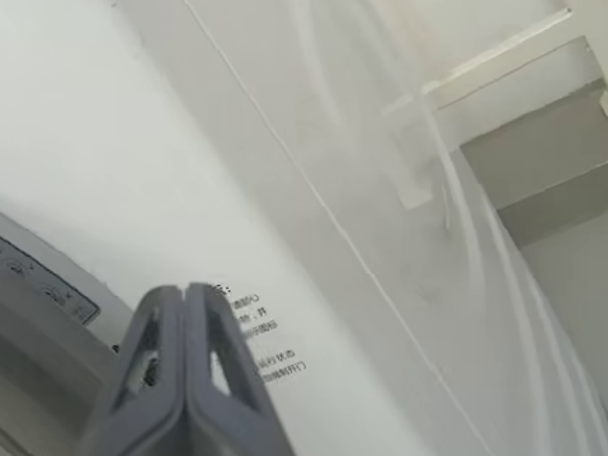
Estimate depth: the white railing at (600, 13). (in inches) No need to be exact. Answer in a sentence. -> From the viewpoint of this photo, the white railing at (600, 13) is 35 in away.
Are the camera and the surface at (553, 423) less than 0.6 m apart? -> yes
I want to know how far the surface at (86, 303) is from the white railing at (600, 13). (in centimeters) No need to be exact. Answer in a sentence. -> Measured point to point, the surface at (86, 303) and the white railing at (600, 13) are 84 cm apart.
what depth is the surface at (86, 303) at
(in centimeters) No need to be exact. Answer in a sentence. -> The range from the camera to the surface at (86, 303) is 22 cm.
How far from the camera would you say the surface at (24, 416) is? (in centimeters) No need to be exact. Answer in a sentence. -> Measured from the camera, the surface at (24, 416) is 19 cm away.
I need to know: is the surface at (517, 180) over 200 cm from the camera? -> no
